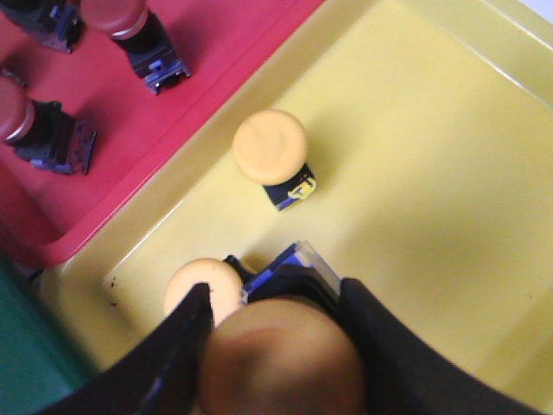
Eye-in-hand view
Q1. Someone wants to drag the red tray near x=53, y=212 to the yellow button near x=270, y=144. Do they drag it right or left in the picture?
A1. right

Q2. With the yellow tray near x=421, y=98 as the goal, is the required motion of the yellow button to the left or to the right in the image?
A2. right

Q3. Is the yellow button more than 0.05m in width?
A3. no

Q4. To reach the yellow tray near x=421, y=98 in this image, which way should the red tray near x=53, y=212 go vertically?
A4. up

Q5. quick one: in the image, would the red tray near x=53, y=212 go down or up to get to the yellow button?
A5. up

